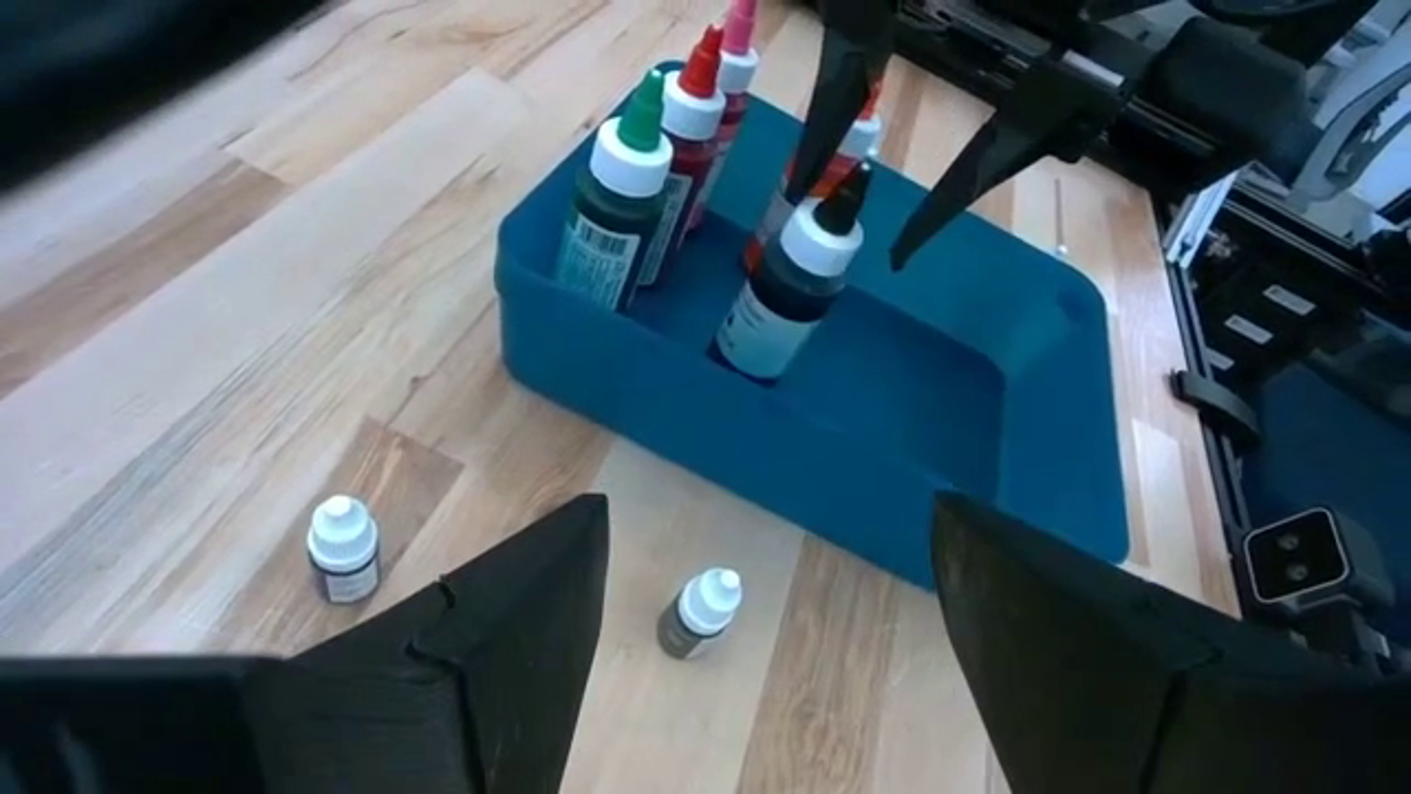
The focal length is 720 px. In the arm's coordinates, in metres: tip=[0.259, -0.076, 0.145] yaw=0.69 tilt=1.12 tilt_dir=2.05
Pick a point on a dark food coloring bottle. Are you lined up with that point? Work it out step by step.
Dark food coloring bottle: at (620, 199)
Where the gripper would land, going straight down: (551, 775)
Error right in the image ≈ -0.021 m, after correcting for the viewing angle (in raw pixels, the point is right of the landing spot)
Error up in the image ≈ 0.164 m
Image right, in the arm's axes = (cos(yaw), sin(yaw)) = (cos(0.69), sin(0.69)) = (0.771, 0.637)
Image up, in the arm's axes = (-sin(yaw), cos(yaw)) = (-0.637, 0.771)
Move = error right × image right + error up × image up = -0.021 × (0.771, 0.637) + 0.164 × (-0.637, 0.771) = (-0.121, 0.113) m
Target = tip + move = (0.259, -0.076) + (-0.121, 0.113) = (0.138, 0.037) m
Length of the move = √((-0.121)² + 0.113²) = 0.166 m
Lined up (within 0.02 m)? 0.166 ≥ 0.02, so no
